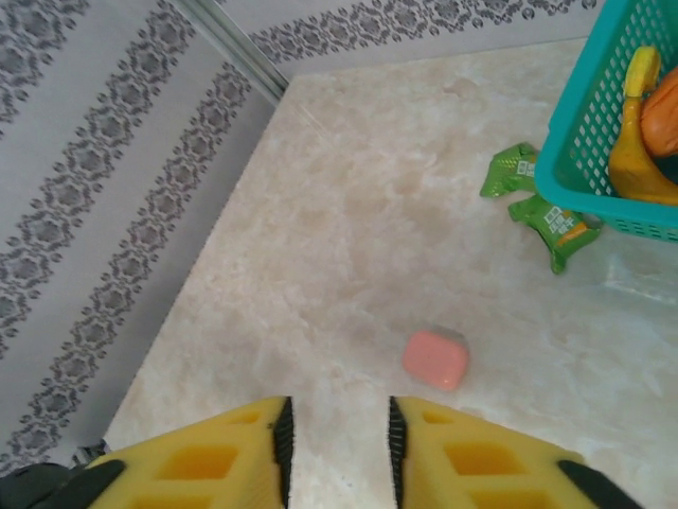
Input: Distance of point (577, 427) from the lens? [cm] Number only.
Output: 31.4
Input: Estimate how far point (329, 299) lies from point (38, 217) in the physical scene. [cm] Number only.
Output: 43.6
Input: Could you check which is nearer to the camera, point (131, 144) or point (659, 457)?
Output: point (659, 457)
